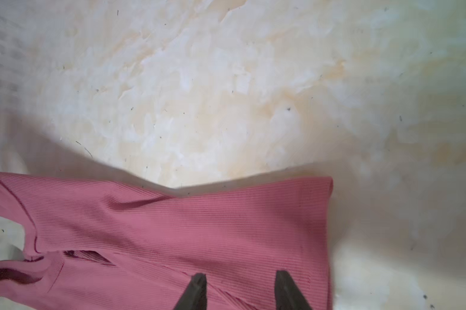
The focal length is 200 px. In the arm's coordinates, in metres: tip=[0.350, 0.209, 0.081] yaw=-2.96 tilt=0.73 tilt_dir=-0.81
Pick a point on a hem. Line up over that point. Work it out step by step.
Hem: pixel (323, 235)
Spot straight below the gripper: (273, 256)
Error right in the picture ≈ 0.034 m
Error up in the picture ≈ 0.016 m
Picture right, in the arm's axes = (cos(yaw), sin(yaw)) = (cos(-2.96), sin(-2.96)) = (-0.984, -0.181)
Picture up, in the arm's axes = (-sin(yaw), cos(yaw)) = (0.181, -0.984)
Move = error right · picture right + error up · picture up = 0.034 · (-0.984, -0.181) + 0.016 · (0.181, -0.984) = (-0.031, -0.022) m
Goal = tip + move = (0.350, 0.209) + (-0.031, -0.022) = (0.319, 0.187) m
Length of the move = √((-0.031)² + (-0.022)²) = 0.038 m
Lined up before the move (within 0.02 m)? 0.038 ≥ 0.02, so no
